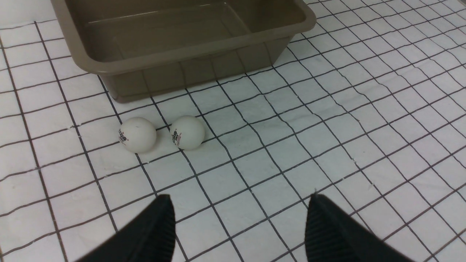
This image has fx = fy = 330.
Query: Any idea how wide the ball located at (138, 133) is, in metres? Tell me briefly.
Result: In reality, the ball located at (138, 133) is 0.039 metres wide.
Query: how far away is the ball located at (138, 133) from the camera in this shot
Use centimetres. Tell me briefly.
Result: The depth of the ball located at (138, 133) is 35.4 centimetres.
